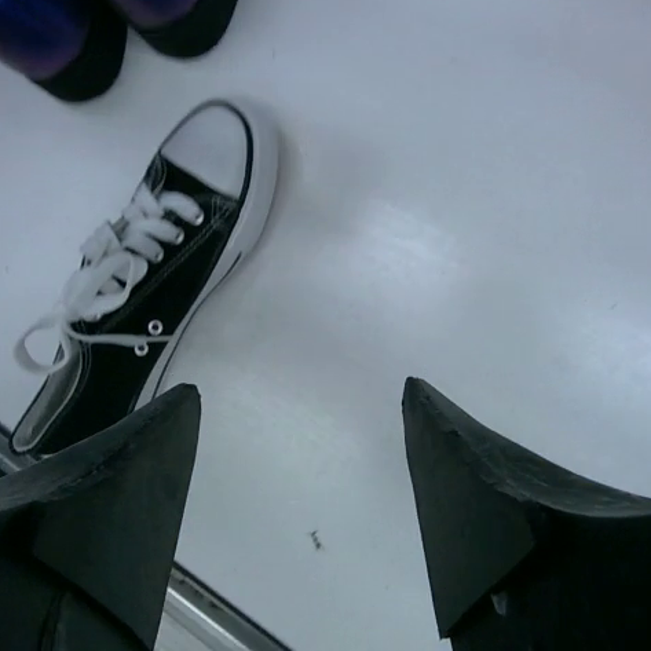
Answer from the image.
### To widen the gripper's gap from the sneaker at column 196, row 216, is a move to the left or to the right needed?
right

### Which way across the photo must the sneaker at column 196, row 216 be dragged so that it reaches the purple shoe at column 61, row 37? Answer right or left.
left

### Quick check: if the gripper pushes 20 cm straight ahead, do the fingertips go beyond the purple shoe at column 61, row 37?
no

### camera fixed. does the white shoelace at column 121, row 248 move left or right to get centred horizontally?
right

### To head to the purple shoe at column 61, row 37, should the sneaker at column 196, row 216 move down or up in the image?
up

